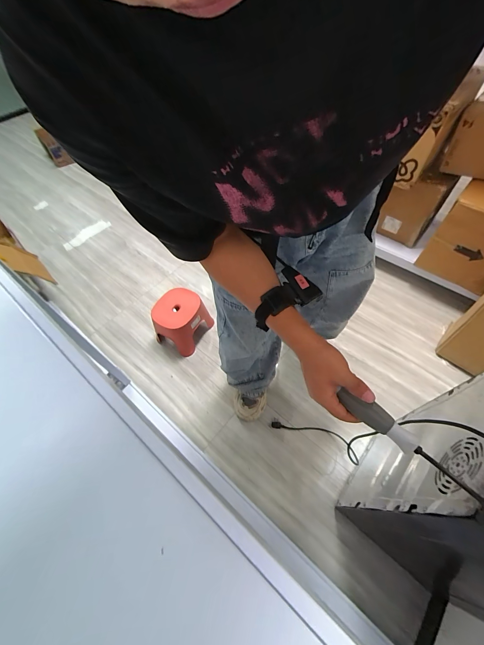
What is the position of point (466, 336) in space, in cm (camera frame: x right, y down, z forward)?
(88.1, 5.5, 105.8)

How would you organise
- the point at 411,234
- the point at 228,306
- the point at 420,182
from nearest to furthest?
1. the point at 228,306
2. the point at 420,182
3. the point at 411,234

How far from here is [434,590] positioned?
760mm

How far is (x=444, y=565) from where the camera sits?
762mm

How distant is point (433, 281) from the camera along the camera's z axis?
1.34 m

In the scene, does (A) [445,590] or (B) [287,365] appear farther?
(B) [287,365]

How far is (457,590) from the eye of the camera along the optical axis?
2.263 feet

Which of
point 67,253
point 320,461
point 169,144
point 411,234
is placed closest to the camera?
point 169,144

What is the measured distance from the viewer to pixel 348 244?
0.61m

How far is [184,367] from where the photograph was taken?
121.8 centimetres

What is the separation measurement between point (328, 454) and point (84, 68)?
3.741 feet

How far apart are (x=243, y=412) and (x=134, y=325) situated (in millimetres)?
716

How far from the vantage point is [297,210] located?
0.33 metres

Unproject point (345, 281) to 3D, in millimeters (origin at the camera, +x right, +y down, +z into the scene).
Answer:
(282, -111, 736)

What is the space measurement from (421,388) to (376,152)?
1156mm

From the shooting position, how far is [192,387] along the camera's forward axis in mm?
1154

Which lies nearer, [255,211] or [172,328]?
[255,211]

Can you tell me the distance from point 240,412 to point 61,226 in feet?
6.01

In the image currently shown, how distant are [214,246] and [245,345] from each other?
0.42 meters

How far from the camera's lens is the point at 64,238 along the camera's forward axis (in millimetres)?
1803

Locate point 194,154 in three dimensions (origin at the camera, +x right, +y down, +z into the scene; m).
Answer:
(-0.045, -0.160, 0.257)

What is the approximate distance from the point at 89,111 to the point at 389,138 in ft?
0.81

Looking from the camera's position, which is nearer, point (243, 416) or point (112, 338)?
point (243, 416)
